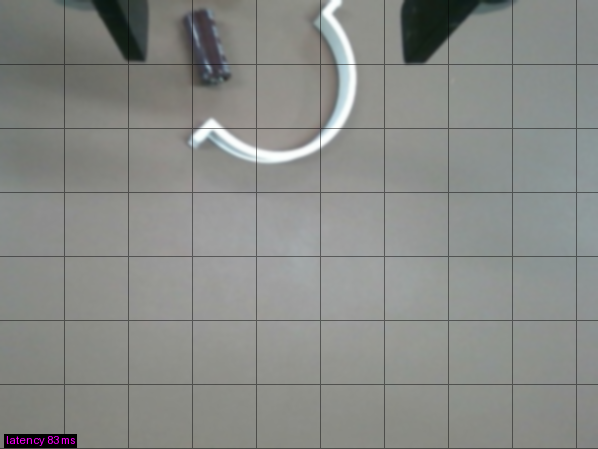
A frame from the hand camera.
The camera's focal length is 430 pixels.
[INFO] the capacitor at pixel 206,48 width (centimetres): 2.8
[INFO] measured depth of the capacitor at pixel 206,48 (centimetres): 37.8
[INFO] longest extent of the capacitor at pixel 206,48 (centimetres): 6.6
